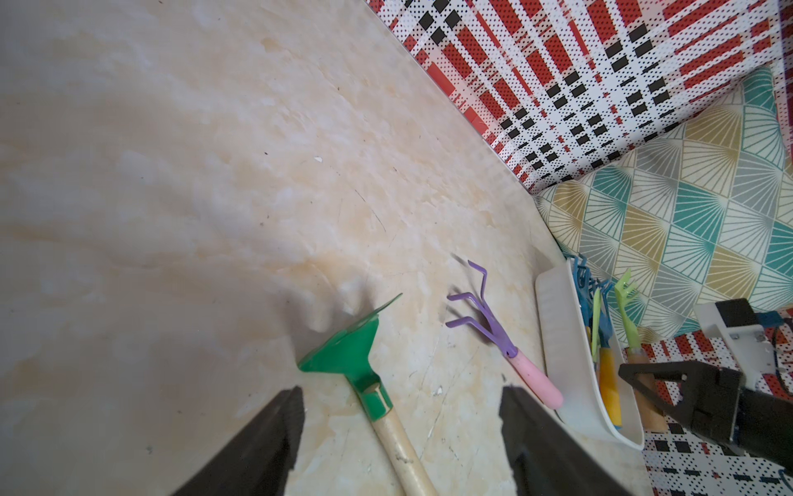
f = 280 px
> lateral offset of the white storage box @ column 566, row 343 from the gripper fingers?
Right: 23.0 centimetres.
> Find the distance between the white storage box and the camera.
38.8 centimetres.
